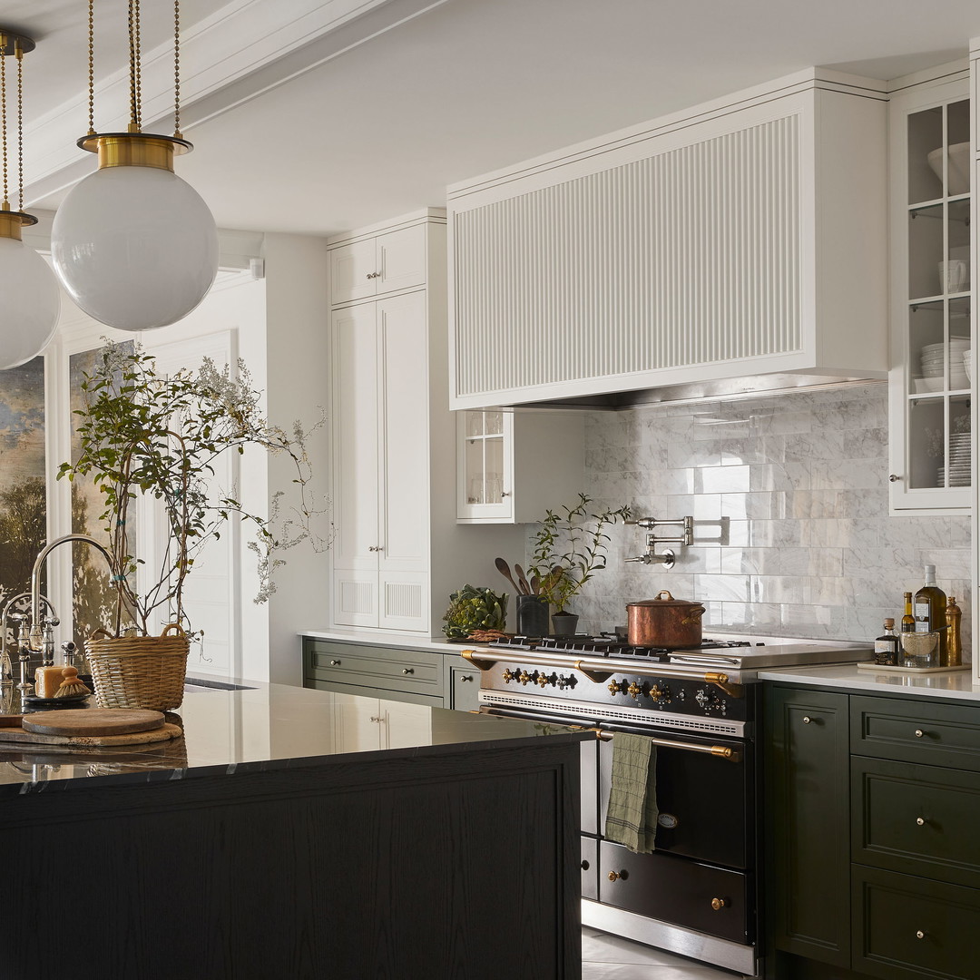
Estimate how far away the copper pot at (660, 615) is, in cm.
453.9
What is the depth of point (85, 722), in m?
2.572
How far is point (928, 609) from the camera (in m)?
4.133
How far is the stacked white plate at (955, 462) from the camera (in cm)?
391.2
